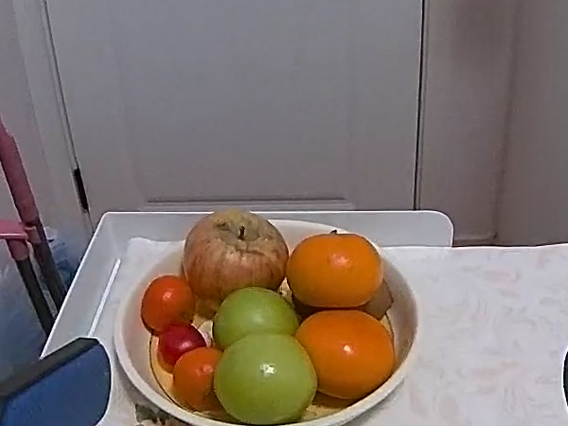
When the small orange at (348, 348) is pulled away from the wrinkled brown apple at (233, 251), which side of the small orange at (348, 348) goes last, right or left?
Left.
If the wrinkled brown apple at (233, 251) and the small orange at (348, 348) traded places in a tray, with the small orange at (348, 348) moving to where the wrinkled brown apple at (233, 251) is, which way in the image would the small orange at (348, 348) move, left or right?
Left.
